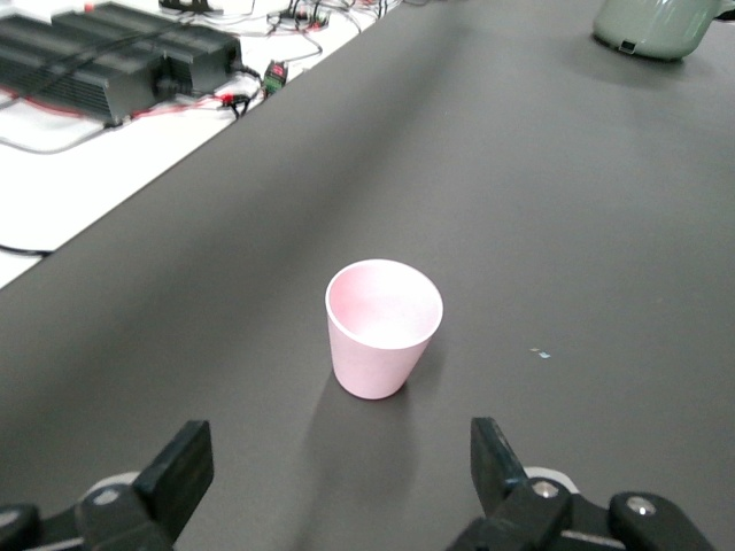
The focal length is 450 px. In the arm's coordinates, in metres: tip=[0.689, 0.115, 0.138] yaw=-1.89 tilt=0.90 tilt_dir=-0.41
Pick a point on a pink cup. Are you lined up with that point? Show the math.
Pink cup: at (384, 307)
Going straight down, the gripper lands: below the picture
Gap right in the picture ≈ 0.030 m
Gap up in the picture ≈ 0.151 m
Picture right, in the arm's axes = (cos(yaw), sin(yaw)) = (cos(-1.89), sin(-1.89)) = (-0.314, -0.949)
Picture up, in the arm's axes = (-sin(yaw), cos(yaw)) = (0.949, -0.314)
Move = gap right × picture right + gap up × picture up = 0.030 × (-0.314, -0.949) + 0.151 × (0.949, -0.314) = (0.134, -0.076) m
Target = tip + move = (0.689, 0.115) + (0.134, -0.076) = (0.823, 0.039) m
Length of the move = √(0.134² + (-0.076)²) = 0.154 m
Lined up (within 0.02 m)? 0.154 ≥ 0.02, so no
